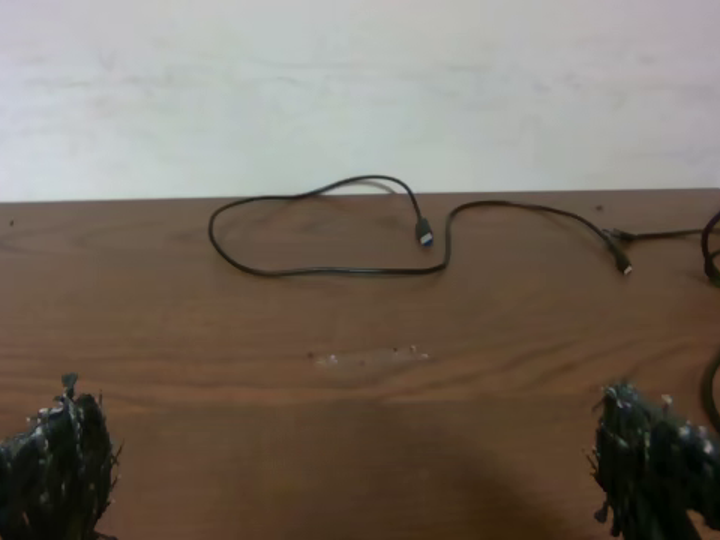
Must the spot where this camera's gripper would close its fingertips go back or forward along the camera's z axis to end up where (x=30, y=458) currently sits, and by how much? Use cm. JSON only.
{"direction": "back", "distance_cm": 2.1}

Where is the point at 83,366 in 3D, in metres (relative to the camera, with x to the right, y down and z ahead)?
(-0.202, 0.070, 0.346)

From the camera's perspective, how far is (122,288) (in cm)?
43.2

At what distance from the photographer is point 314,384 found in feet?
1.098

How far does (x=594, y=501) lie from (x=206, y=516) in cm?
20.8

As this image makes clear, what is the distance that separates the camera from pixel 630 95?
58.9 cm

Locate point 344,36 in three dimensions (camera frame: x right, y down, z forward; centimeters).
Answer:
(-1.7, -25.1, 52.0)

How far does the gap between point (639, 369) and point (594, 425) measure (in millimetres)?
76

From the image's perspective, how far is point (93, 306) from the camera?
40.8cm

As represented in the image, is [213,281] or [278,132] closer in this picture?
[213,281]

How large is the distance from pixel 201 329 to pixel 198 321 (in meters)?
0.012

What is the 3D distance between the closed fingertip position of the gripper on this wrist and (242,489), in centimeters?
20.2

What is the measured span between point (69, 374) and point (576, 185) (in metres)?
0.605

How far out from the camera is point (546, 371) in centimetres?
34.6

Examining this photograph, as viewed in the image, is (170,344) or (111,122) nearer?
(170,344)

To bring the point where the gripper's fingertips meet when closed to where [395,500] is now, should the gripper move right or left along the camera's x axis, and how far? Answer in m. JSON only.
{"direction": "right", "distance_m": 0.022}

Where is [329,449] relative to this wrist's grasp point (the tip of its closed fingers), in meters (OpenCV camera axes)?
(-0.015, 0.072, 0.194)

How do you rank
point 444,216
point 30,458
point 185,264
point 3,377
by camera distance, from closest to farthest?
1. point 30,458
2. point 3,377
3. point 185,264
4. point 444,216

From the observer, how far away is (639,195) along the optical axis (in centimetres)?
63.5

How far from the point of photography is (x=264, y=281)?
0.443m

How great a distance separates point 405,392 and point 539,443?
8.7 centimetres

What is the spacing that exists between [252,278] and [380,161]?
0.237 meters

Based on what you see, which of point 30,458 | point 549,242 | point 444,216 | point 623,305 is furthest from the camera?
point 444,216

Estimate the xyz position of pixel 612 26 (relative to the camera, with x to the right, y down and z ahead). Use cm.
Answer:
(28.3, -27.3, 54.8)

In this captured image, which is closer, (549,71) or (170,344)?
(170,344)

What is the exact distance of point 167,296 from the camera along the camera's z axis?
42.1 centimetres

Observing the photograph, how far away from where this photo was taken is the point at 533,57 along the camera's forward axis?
1.820 ft
